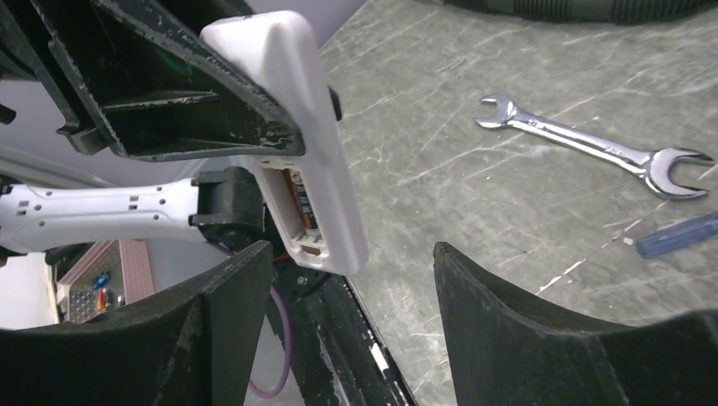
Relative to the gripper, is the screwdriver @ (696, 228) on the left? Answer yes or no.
no

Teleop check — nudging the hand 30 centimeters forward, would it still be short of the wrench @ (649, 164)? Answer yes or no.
no

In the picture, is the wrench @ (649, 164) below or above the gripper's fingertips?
In the picture, the wrench @ (649, 164) is above the gripper's fingertips.

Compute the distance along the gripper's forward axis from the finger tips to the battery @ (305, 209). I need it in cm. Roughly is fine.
That'd be 3 centimeters.

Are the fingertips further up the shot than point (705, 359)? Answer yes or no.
Yes.

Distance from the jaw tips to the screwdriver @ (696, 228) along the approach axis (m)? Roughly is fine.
Approximately 0.09 meters.

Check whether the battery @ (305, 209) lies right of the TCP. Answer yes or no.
no

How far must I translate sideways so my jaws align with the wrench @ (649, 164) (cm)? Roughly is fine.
26 centimeters to the right.

